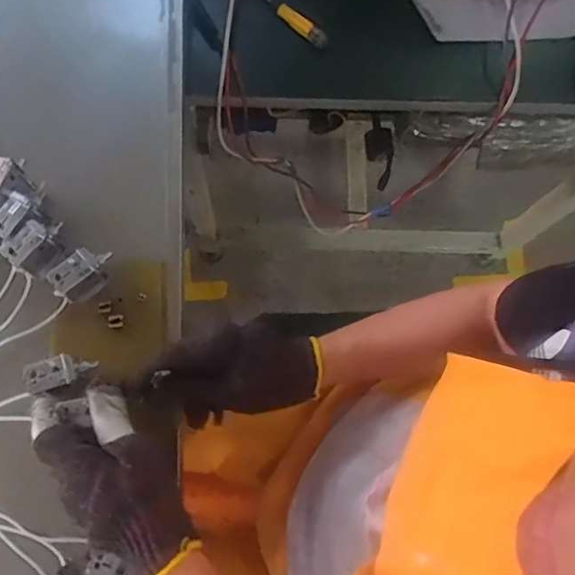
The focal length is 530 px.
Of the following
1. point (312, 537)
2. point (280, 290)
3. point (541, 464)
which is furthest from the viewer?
point (280, 290)

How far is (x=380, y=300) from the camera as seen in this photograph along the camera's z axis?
4.687 ft

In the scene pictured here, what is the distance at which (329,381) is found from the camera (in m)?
0.447

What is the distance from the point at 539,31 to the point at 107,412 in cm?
64.8

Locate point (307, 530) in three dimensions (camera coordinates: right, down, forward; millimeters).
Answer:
(17, 209, 462)

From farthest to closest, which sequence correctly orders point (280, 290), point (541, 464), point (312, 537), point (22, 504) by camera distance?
point (280, 290) → point (22, 504) → point (312, 537) → point (541, 464)

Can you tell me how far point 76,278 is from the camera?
1.420 feet

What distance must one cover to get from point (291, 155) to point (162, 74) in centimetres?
84.5

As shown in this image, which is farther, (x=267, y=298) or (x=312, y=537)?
(x=267, y=298)

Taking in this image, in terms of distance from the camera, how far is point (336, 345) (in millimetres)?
446

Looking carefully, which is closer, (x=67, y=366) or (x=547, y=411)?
(x=547, y=411)

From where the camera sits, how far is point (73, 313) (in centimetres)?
47.5

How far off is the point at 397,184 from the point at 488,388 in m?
1.336

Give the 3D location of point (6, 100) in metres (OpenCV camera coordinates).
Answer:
(-0.315, -0.210, 0.583)

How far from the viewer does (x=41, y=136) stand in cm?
61.3

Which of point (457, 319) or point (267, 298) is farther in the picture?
point (267, 298)

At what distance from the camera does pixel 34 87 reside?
0.586 meters

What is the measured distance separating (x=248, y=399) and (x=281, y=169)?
43.6 centimetres

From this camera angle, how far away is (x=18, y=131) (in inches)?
23.73

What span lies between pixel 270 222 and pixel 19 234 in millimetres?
825

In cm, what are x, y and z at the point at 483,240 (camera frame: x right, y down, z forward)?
(46.1, -11.0, 126.2)

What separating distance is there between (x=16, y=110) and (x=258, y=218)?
26.89 inches

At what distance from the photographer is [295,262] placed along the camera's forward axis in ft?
4.367
